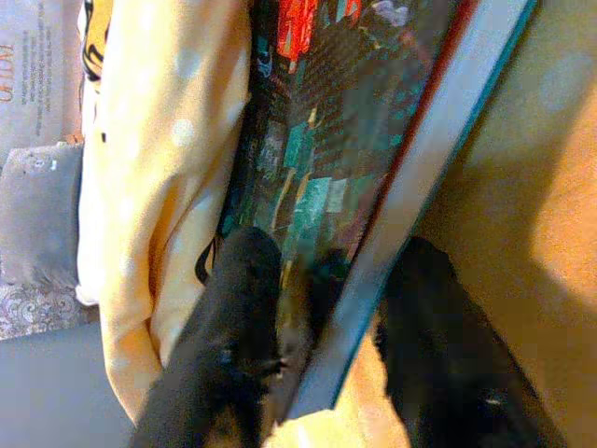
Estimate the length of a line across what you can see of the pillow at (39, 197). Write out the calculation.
Actual size ≈ 38.2 cm
Edge pixels: (37, 285), (41, 148)
Apparent size = √((41 − 37)² + (285 − 148)²) = 137 px
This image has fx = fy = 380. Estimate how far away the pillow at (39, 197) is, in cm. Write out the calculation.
Distance from the camera = focal length × actual size ÷ apparent size = 380 × 38.2 ÷ 137 = 106.0 cm
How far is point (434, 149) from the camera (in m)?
0.08
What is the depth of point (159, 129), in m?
0.15
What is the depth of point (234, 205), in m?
0.18
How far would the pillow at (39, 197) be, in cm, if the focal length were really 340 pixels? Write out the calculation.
Distance from the camera = focal length × actual size ÷ apparent size = 340 × 38.2 ÷ 137 = 94.8 cm
